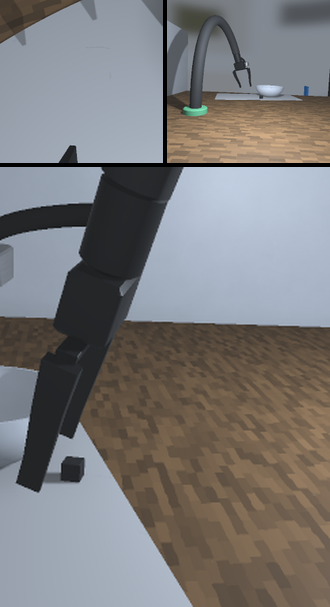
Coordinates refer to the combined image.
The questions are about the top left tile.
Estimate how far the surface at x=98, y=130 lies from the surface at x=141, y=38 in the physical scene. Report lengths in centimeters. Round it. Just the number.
10
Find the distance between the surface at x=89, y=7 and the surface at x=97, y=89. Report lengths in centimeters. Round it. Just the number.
8
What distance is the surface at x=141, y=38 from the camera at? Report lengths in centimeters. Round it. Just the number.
20
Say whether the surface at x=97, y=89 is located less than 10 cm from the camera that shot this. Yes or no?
No
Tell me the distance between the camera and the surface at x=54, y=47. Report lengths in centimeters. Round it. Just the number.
20
